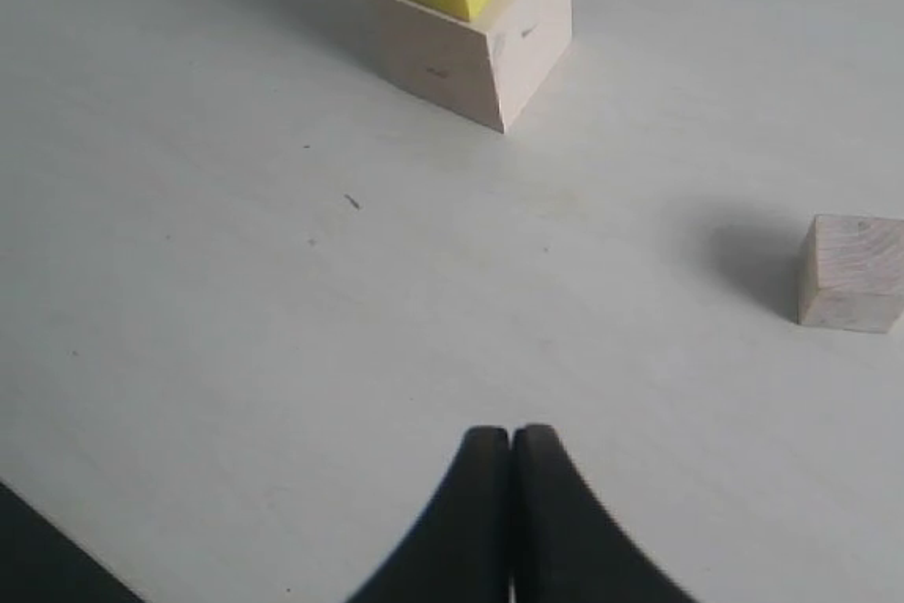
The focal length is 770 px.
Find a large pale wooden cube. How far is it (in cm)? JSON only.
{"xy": [481, 66], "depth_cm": 40.6}
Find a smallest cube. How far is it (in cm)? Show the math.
Position in the image: (855, 287)
Edges: (852, 329), (860, 217)
Apparent span = sqrt((860 - 852)^2 + (329 - 217)^2) = 112 px
True span ≈ 5.2 cm
Depth = focal length * true span / apparent span = 770 * 5.2 / 112 = 35.8 cm
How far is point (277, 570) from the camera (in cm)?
35.3
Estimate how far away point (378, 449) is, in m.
0.374
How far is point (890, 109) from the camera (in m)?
0.423
